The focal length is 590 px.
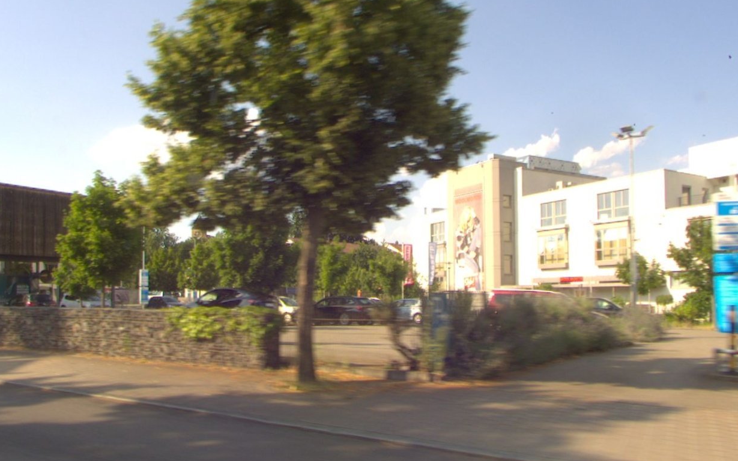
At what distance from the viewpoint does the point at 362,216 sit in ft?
33.2

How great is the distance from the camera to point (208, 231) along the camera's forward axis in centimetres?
949

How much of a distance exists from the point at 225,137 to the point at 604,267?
5384 cm

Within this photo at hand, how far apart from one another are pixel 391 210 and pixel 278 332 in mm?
2676

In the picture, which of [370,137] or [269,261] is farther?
[269,261]

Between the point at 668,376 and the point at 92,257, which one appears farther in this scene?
the point at 92,257

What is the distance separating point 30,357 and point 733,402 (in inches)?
434

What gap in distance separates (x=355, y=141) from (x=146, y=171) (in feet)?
12.1

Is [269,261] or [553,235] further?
[553,235]

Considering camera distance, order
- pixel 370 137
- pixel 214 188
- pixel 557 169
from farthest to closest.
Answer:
pixel 557 169 > pixel 214 188 > pixel 370 137

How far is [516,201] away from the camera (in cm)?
6604

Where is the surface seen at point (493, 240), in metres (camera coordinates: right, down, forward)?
(13.26, 1.12, 64.78)

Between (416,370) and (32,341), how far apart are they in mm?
8177

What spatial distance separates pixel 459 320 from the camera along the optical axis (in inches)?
376

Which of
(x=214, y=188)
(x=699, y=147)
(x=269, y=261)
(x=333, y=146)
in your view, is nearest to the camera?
(x=333, y=146)

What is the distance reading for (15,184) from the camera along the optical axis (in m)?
45.8

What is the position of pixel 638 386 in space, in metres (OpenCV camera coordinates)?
(3.93, 2.20, 8.82)

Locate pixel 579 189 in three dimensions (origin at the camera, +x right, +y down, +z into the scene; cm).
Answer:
(2027, -368, 5943)

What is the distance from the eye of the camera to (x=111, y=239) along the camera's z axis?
20969 millimetres

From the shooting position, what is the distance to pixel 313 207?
7880mm

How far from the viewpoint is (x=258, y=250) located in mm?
27866

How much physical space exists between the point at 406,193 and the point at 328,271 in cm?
2435

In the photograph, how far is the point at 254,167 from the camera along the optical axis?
7.85 m
